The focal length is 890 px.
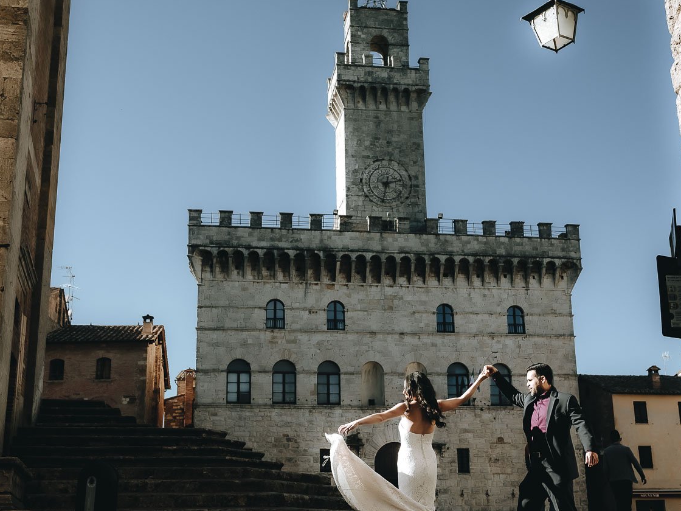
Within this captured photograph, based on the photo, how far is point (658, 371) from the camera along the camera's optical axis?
44.4m

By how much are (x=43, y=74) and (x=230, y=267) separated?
21436mm

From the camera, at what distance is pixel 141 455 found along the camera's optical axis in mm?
15320

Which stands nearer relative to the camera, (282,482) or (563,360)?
(282,482)

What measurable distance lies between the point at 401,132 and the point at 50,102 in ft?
94.7

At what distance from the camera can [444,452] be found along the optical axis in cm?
3778

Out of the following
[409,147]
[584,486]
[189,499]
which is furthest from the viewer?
[409,147]

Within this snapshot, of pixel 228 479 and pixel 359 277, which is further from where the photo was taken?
pixel 359 277

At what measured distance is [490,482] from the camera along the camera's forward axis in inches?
1478

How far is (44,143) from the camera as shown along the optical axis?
62.2 ft

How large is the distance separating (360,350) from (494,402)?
644 cm

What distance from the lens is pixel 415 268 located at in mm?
40694

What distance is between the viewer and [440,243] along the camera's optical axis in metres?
41.1

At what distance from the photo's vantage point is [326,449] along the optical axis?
123ft

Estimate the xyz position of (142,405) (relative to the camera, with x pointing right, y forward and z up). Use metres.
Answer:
(-8.31, 37.40, -6.29)

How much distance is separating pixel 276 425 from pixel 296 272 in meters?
6.91

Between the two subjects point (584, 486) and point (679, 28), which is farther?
point (584, 486)

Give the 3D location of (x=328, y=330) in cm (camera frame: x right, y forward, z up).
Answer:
(-52, 3940, -331)

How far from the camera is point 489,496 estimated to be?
122ft

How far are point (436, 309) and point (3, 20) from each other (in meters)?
30.6

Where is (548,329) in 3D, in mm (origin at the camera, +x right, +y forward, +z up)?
(9599, 40882, -3412)

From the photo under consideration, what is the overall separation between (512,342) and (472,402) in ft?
11.0

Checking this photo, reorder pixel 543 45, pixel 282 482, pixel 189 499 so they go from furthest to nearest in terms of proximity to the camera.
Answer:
pixel 282 482
pixel 189 499
pixel 543 45
